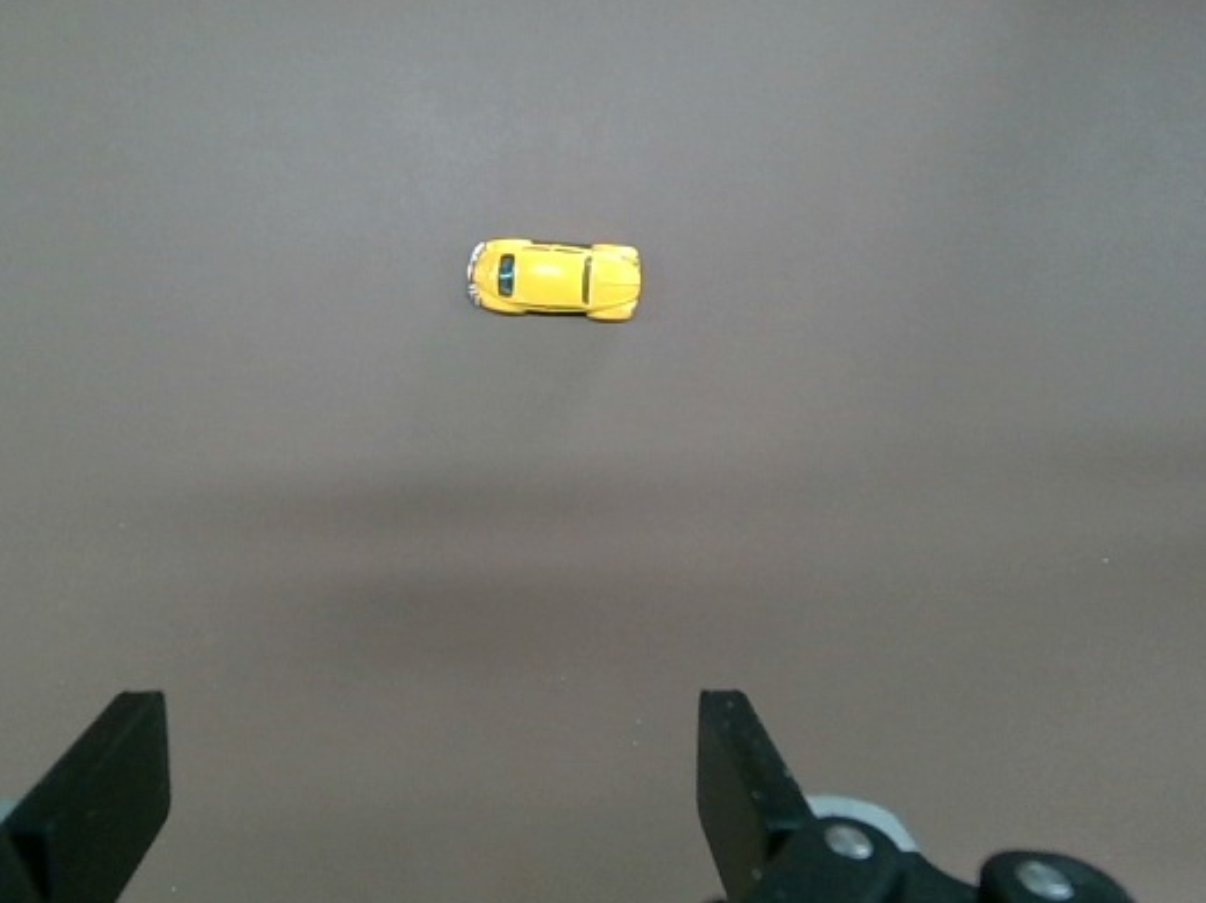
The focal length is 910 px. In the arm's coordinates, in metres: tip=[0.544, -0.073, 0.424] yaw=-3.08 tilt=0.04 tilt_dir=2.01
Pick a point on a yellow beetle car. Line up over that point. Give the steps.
Yellow beetle car: pixel (515, 275)
Going straight down, the gripper lands at: (468, 380)
Offset right in the picture ~ 0.030 m
Offset up in the picture ~ 0.069 m
Picture right, in the arm's axes = (cos(yaw), sin(yaw)) = (cos(-3.08), sin(-3.08)) = (-0.998, -0.062)
Picture up, in the arm's axes = (-sin(yaw), cos(yaw)) = (0.062, -0.998)
Move = offset right * picture right + offset up * picture up = 0.030 * (-0.998, -0.062) + 0.069 * (0.062, -0.998) = (-0.026, -0.071) m
Goal = tip + move = (0.544, -0.073) + (-0.026, -0.071) = (0.518, -0.144) m
Distance to move = sqrt((-0.026)**2 + (-0.071)**2) = 0.076 m
Lined up before the move (within 0.02 m)? 0.076 >= 0.02, so no
